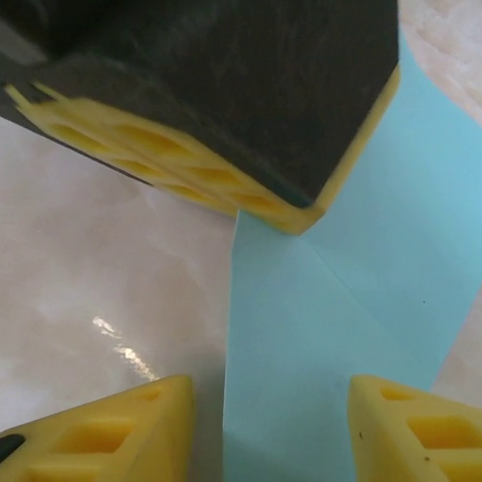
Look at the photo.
Relative to my gripper, is the light-blue paper at (370,300) on the left or the right?
right
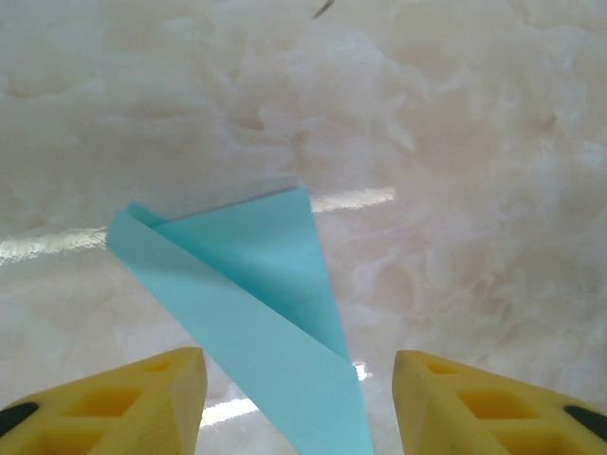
Relative to my gripper, is the plane at (257,303) on the left or the right?
left
